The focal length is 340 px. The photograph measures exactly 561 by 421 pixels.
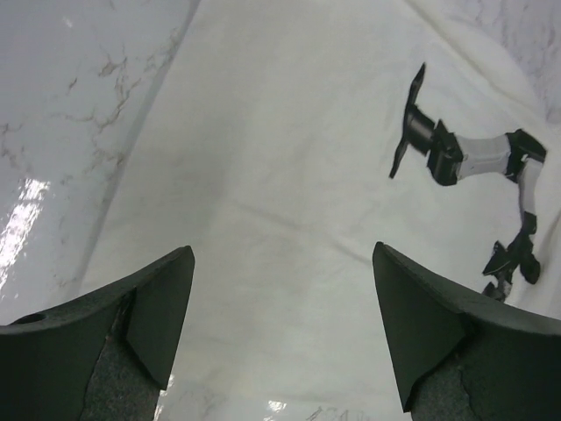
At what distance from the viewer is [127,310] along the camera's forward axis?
0.285 ft

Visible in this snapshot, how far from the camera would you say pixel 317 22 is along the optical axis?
274 millimetres

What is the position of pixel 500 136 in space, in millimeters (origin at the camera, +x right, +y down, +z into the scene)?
(255, -90, 403)

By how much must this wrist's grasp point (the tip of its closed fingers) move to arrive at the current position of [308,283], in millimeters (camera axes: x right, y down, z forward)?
(20, 39, 125)

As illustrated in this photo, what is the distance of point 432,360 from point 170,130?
19.6 cm

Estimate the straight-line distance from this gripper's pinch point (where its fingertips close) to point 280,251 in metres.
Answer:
0.113

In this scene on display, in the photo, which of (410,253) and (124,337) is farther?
(410,253)

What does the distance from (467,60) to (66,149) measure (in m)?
0.391

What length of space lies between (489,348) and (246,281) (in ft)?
0.648

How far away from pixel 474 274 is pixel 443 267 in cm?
5.7

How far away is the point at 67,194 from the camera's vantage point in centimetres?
19.3

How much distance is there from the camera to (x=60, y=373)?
0.062 meters

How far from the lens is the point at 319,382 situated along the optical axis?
282 mm

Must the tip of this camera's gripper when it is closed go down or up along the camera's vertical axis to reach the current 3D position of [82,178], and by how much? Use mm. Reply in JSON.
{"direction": "up", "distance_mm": 38}

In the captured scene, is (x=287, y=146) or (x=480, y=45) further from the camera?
(x=480, y=45)

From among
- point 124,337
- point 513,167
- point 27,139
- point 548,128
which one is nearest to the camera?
point 124,337

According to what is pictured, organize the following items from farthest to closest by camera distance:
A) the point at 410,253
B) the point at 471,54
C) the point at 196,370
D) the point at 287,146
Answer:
the point at 471,54 → the point at 410,253 → the point at 287,146 → the point at 196,370

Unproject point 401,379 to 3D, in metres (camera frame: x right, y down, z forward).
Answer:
(0.039, 0.056, 0.113)

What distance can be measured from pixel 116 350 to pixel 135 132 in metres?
0.161

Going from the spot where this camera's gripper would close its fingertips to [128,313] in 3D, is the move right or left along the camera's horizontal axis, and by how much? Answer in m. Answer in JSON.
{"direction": "left", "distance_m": 0.039}

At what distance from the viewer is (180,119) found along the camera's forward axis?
0.732 feet

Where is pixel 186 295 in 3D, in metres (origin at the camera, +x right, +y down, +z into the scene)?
(-0.040, 0.034, 0.138)

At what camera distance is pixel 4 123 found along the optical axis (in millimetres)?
179

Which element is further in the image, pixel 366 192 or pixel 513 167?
pixel 513 167

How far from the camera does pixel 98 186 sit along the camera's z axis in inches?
7.92

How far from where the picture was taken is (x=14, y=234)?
0.182 metres

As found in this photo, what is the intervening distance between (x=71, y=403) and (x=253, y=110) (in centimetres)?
21.4
